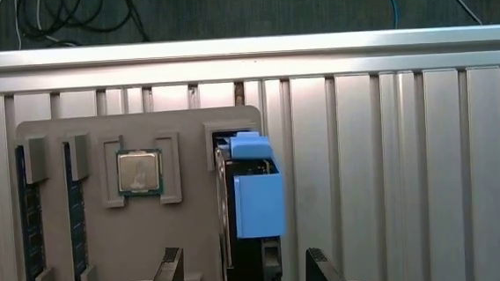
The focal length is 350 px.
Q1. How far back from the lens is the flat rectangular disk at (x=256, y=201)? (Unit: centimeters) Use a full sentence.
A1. The flat rectangular disk at (x=256, y=201) appears at a camera distance of 14cm.

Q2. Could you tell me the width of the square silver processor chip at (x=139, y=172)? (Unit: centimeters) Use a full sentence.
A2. To grasp the square silver processor chip at (x=139, y=172), the gripper must open about 4cm.

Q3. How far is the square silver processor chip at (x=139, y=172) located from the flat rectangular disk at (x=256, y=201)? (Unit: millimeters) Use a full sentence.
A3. The Euclidean distance from the square silver processor chip at (x=139, y=172) to the flat rectangular disk at (x=256, y=201) measures 160mm.

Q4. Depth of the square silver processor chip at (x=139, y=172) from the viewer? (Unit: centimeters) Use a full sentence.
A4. The square silver processor chip at (x=139, y=172) has a depth from the camera of 28cm.

